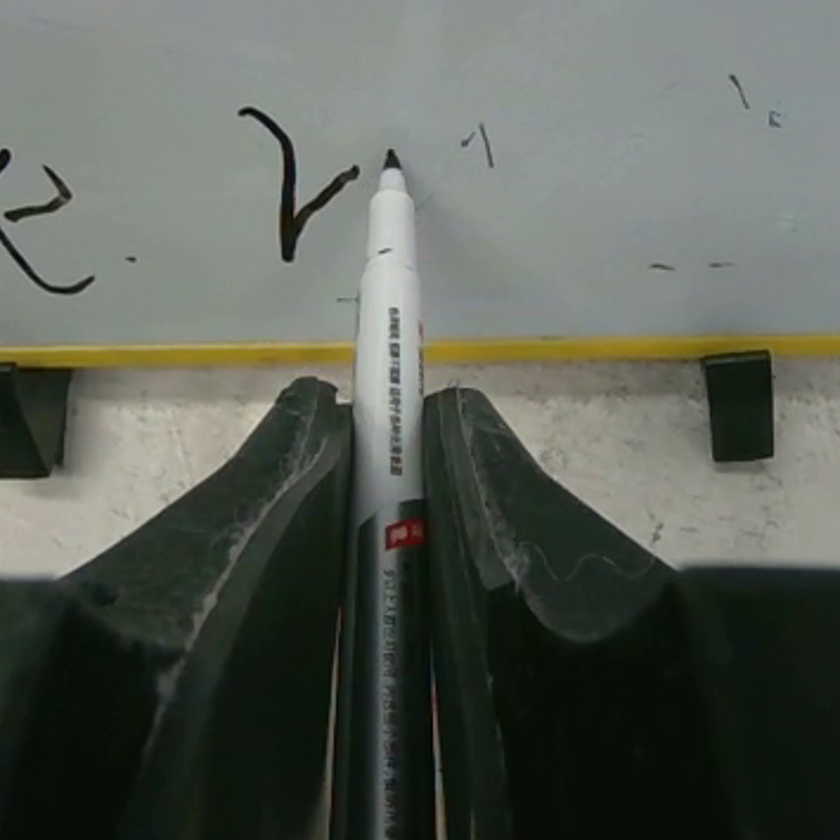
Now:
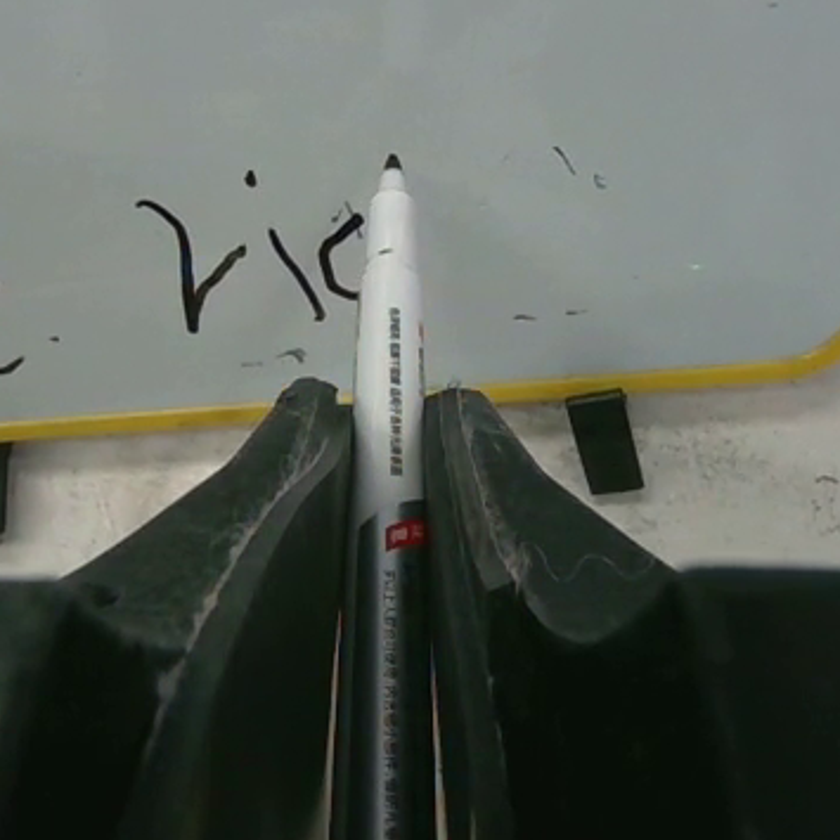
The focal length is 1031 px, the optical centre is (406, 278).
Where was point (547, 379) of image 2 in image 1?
[680, 337]
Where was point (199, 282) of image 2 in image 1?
[301, 205]
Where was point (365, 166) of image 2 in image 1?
[509, 76]
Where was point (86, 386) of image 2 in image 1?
[164, 308]
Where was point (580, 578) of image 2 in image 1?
on the gripper
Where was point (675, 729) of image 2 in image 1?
on the gripper
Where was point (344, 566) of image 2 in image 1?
on the gripper
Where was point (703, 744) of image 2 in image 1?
on the gripper
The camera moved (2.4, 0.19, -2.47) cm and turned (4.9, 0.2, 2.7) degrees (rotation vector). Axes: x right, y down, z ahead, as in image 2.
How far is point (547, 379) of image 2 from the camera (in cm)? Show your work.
Same point in image 1: (680, 337)
Lens distortion: small
Corrected for the turn = (680, 337) rotated by (-4.9, -0.2, -2.7) degrees = (683, 413)
Disparity in x = 683 - 547 = 136 px
Pixels from centre = 683 - 406 = 277 px
Depth = (focal length × move right - pixels from centre × move ahead) / disparity = (1031 × 2.4 - 277 × (-2.47)) / 136 = (2474.4 - (-684.19)) / 136 = 3158.59 / 136 = 23.2 cm
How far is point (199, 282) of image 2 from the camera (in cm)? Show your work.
Same point in image 1: (301, 205)
Lens distortion: small
Corrected for the turn = (301, 205) rotated by (-4.9, -0.2, -2.7) degrees = (296, 298)
Disparity in x = 296 - 199 = 97 px
Pixels from centre = 296 - 406 = -110 px
Depth = (focal length × move right - pixels from centre × move ahead) / disparity = (1031 × 2.4 - (-110) × (-2.47)) / 97 = (2474.4 - 271.7) / 97 = 2202.7 / 97 = 22.7 cm
